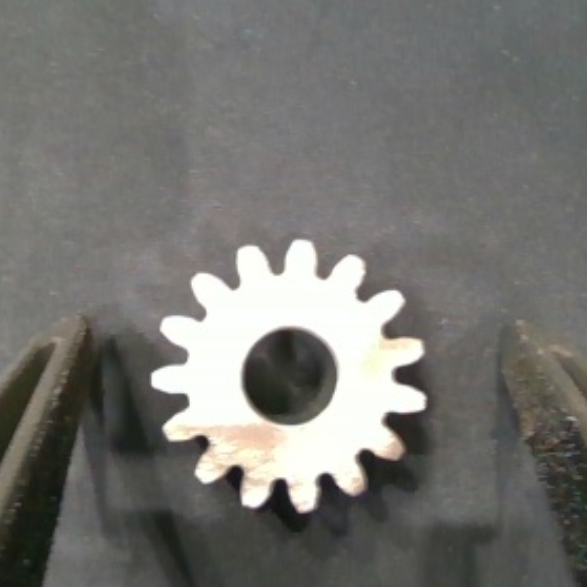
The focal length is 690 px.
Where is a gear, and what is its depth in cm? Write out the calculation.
Location: (280, 451)
Opposite edges: (152, 382), (392, 372)
Size in pixels = sqrt((392 - 152)^2 + (382 - 372)^2) = 240 px
Real size ≈ 3.7 cm
Depth = focal length * real size / size in pixels = 690 * 3.7 / 240 = 10.6 cm
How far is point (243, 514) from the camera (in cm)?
13.1
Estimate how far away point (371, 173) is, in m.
0.130
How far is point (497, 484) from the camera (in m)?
0.132
